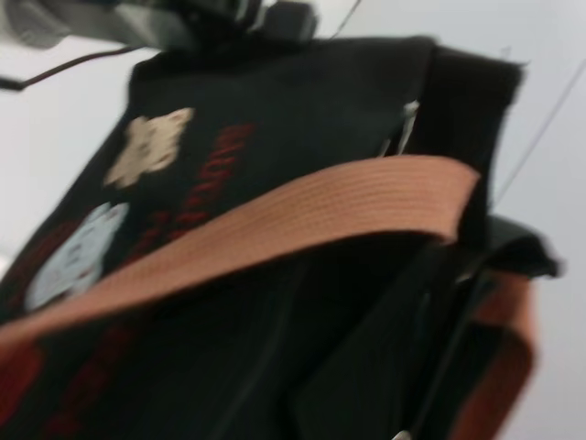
Quick sanity check: the spot at (62, 100) more than 0.5 metres out from the camera?
a: No b: Yes
-> b
Quick sanity check: the spot at (38, 145) more than 0.4 metres out from the camera?
a: No b: Yes
-> b
Quick sanity check: the spot at (563, 372) more than 0.7 metres out from the camera?
a: No b: Yes
-> a
Quick sanity check: the spot at (566, 344) more than 0.3 metres out from the camera?
a: Yes b: No
-> a
